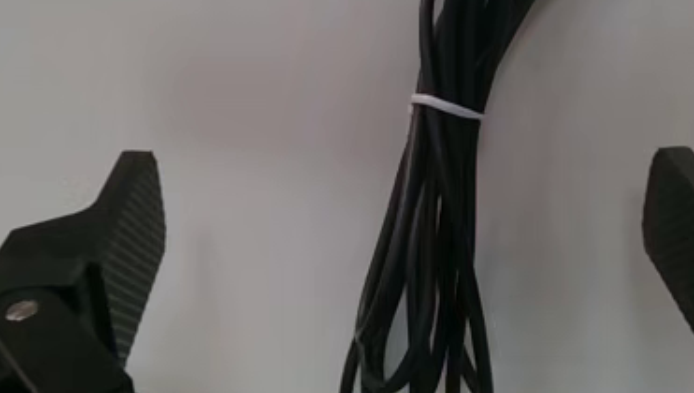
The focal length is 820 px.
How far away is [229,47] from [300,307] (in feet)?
0.21

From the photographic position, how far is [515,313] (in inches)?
7.05

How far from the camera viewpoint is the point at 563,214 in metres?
0.17

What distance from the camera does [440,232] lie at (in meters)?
0.17

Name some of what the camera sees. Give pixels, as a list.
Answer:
- white tie (448, 105)

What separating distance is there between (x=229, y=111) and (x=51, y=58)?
5.2cm

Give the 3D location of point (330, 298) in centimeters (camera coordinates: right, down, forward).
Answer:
(-0.4, 2.3, 19.1)

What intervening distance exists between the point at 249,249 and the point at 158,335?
0.03 m

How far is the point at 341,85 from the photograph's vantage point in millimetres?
184

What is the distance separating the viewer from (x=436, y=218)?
0.17 metres

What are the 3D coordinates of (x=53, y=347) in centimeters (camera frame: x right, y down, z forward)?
(-3.7, 1.9, 10.4)

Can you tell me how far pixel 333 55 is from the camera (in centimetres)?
18.4

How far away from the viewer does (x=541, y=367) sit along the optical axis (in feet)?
0.59

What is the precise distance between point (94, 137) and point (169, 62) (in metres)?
0.03

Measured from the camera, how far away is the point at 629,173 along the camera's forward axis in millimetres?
169
